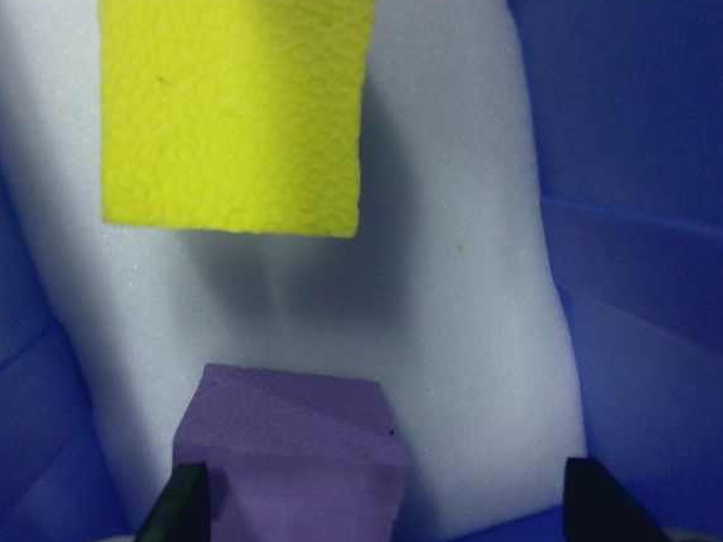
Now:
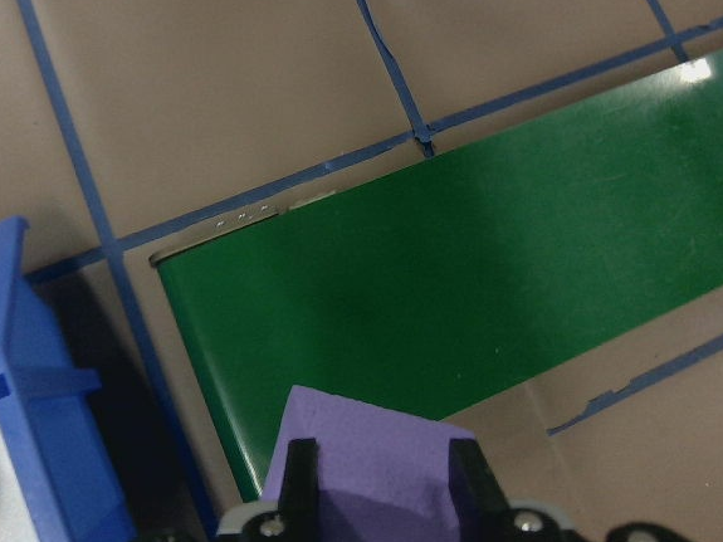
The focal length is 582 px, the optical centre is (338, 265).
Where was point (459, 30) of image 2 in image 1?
out of view
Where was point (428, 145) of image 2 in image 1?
out of view
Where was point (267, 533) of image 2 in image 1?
on the gripper
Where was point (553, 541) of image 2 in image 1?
on the gripper
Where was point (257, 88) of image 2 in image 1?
out of view
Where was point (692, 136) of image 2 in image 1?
out of view
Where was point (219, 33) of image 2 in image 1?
out of view
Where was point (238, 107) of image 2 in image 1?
out of view
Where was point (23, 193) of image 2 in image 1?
out of view
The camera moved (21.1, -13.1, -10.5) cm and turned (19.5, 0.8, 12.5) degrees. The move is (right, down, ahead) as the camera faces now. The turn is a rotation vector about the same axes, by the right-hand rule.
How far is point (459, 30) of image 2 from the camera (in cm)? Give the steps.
Match in image 1: out of view, so can't triangulate
Depth ≈ 44.6 cm
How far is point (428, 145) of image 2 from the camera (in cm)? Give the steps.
Match in image 1: out of view, so can't triangulate
Depth ≈ 42.6 cm
